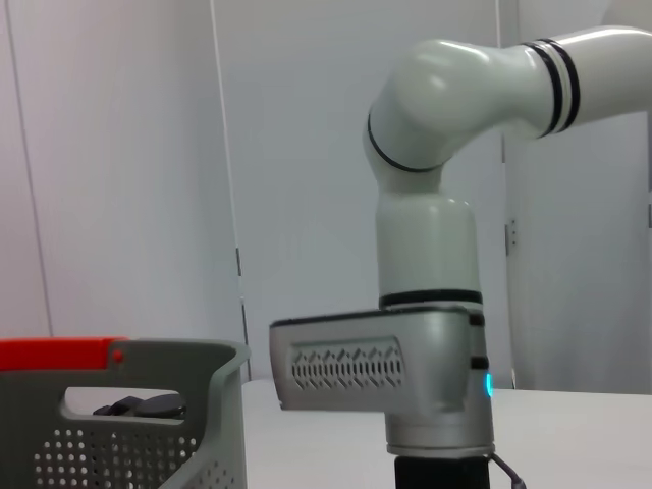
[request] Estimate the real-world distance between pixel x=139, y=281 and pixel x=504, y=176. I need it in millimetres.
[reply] 499 mm
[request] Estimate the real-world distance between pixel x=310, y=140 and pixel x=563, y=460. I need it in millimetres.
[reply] 527 mm
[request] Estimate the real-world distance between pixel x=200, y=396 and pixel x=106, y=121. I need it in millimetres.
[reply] 377 mm
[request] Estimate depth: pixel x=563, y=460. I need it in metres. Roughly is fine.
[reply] 0.63 m
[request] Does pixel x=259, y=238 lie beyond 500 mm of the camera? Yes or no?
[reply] Yes
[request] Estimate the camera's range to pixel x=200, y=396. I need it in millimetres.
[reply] 452 mm
